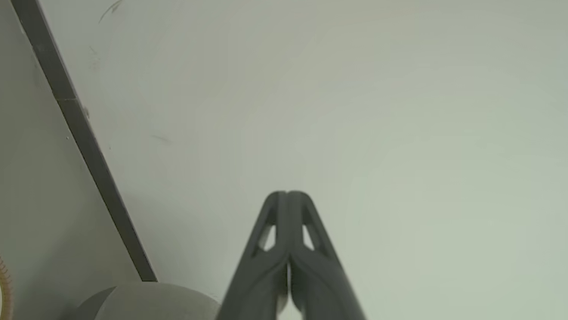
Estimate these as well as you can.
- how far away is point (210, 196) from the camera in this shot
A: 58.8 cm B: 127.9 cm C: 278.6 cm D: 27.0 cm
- A
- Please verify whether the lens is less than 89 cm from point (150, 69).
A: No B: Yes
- B
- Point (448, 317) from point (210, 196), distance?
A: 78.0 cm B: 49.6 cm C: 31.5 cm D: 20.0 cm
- B
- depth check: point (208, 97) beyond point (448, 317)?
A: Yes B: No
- B
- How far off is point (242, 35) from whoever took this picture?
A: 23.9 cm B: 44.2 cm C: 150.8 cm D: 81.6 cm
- B
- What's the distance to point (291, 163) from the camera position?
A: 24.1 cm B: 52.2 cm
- B
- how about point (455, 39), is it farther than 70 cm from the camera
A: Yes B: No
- B
